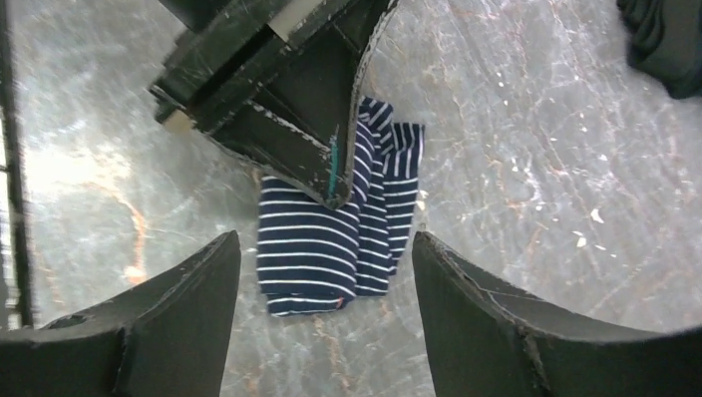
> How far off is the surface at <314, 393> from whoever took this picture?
About 230 millimeters
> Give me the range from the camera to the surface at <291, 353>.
About 228 millimeters
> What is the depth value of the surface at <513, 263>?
About 286 millimeters
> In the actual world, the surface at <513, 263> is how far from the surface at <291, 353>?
About 154 millimeters
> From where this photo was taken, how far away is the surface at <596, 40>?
About 346 millimeters
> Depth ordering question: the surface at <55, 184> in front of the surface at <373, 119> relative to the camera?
Yes
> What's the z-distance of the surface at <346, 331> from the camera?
About 241 millimeters
